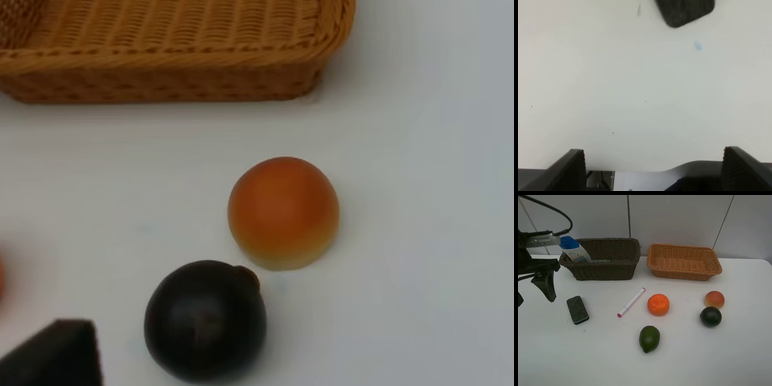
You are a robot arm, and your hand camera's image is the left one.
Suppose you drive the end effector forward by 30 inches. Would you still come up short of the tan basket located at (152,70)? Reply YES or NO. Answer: NO
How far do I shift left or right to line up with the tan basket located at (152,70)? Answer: Left: 5.1 inches
